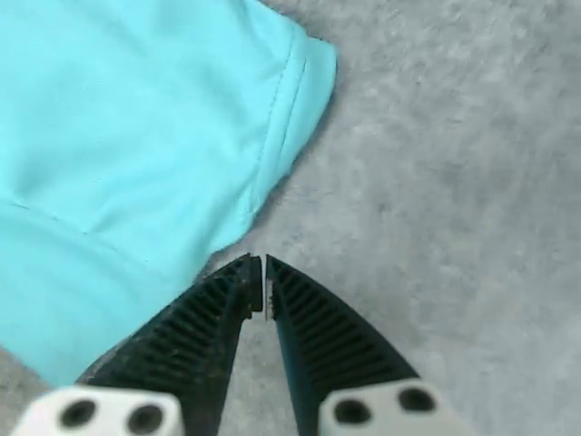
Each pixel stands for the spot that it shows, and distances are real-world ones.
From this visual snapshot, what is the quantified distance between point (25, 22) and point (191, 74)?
0.065 meters

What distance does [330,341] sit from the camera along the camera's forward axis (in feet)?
0.316

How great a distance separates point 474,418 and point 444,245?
12.0 centimetres

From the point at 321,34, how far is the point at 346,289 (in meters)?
0.122

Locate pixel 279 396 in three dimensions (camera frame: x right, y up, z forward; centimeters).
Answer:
(-0.3, -10.5, 23.6)

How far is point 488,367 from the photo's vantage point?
0.235 meters

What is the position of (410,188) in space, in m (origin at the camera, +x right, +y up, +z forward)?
(0.059, 0.012, 0.193)

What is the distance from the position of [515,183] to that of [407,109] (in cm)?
6.5

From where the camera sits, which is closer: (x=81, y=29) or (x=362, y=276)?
(x=81, y=29)

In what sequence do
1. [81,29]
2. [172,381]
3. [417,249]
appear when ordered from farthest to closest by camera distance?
[417,249], [81,29], [172,381]

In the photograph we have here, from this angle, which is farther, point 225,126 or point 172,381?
point 225,126

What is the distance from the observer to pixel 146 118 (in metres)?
0.175

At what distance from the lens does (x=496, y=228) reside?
0.665ft

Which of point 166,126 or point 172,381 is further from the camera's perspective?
point 166,126

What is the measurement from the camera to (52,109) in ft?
0.566

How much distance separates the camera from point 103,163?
0.180m

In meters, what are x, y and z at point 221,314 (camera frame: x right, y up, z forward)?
(-0.016, -0.026, 0.107)

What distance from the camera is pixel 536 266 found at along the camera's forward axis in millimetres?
212

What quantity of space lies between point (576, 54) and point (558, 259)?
0.099m

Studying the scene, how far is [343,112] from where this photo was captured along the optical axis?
17.9 centimetres

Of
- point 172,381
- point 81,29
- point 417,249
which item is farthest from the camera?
point 417,249

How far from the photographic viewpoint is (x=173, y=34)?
16.5 cm

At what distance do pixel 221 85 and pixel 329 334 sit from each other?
115 millimetres
